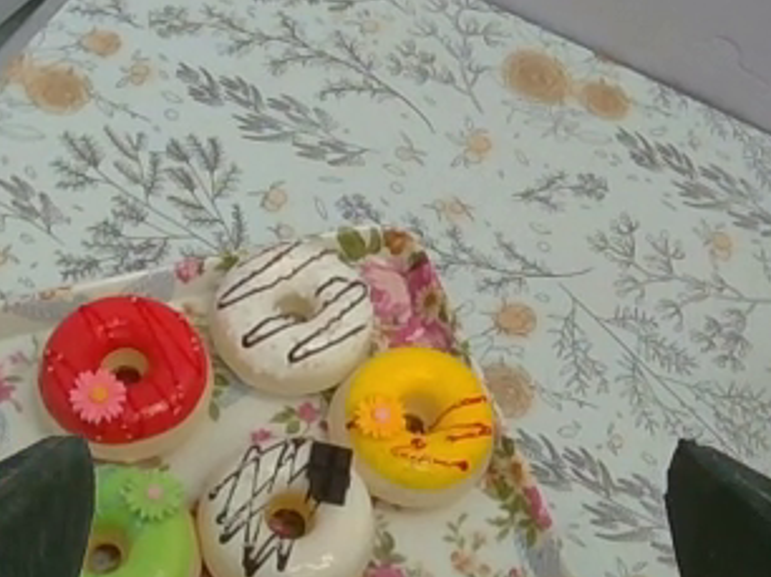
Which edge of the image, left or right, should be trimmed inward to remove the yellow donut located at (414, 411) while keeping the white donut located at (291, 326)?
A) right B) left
A
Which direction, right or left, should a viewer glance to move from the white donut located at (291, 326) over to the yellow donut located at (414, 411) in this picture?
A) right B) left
A
